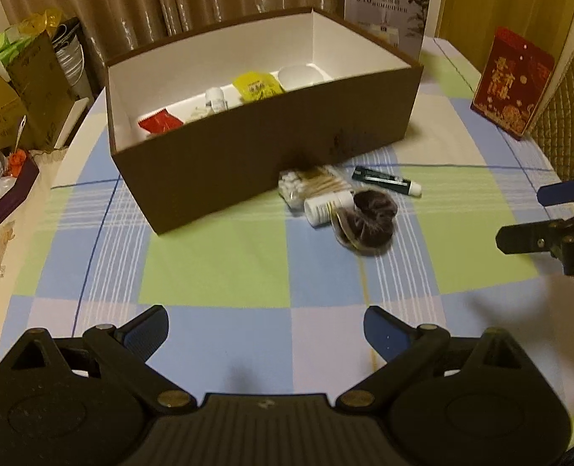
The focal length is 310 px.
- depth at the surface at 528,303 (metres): 0.263
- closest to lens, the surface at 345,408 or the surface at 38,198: surface at 345,408
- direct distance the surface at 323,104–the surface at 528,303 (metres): 0.308
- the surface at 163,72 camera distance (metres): 0.401
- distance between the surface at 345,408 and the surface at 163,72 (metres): 0.484
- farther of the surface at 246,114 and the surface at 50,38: surface at 50,38
